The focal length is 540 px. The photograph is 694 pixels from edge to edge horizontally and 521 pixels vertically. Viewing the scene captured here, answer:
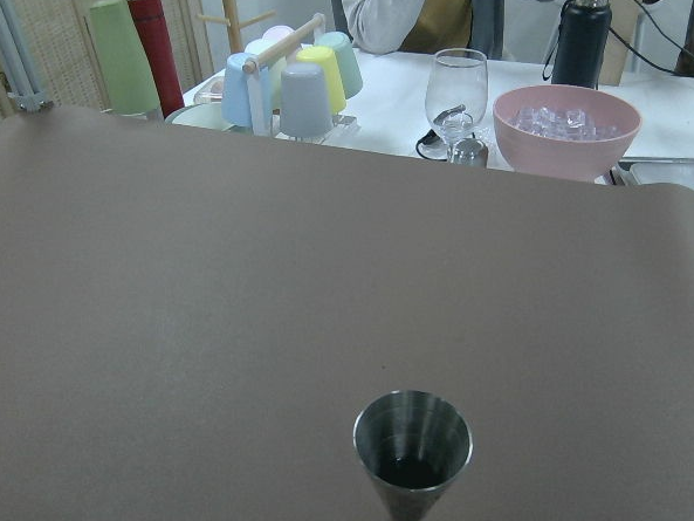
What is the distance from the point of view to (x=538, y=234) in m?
0.516

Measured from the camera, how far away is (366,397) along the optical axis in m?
0.373

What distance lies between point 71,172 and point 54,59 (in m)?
0.968

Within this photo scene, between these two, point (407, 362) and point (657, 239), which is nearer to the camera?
point (407, 362)

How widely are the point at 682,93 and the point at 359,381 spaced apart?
39.48 inches

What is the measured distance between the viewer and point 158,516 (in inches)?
12.21

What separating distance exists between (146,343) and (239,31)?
30.58 inches

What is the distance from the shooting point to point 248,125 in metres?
0.777

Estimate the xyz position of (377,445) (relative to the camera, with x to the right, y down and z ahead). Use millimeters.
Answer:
(13, 81, 238)

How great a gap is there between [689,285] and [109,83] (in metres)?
0.774

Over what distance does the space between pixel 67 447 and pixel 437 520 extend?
0.237m

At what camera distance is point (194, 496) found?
319mm

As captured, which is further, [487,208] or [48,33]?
[48,33]

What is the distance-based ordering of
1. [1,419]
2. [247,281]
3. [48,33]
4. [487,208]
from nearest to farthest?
[1,419] → [247,281] → [487,208] → [48,33]

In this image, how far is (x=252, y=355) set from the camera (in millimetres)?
408

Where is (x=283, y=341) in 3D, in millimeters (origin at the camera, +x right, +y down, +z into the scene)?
(-49, 62, 418)

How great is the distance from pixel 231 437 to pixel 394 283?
189mm

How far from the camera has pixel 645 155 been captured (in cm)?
84.8

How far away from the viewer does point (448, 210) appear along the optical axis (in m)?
0.555

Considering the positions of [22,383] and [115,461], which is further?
[22,383]

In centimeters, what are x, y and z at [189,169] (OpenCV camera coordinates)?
(-18.5, -10.7, 64.1)

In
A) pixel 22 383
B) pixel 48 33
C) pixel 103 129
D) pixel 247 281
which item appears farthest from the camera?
pixel 48 33

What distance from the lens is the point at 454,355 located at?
401 millimetres
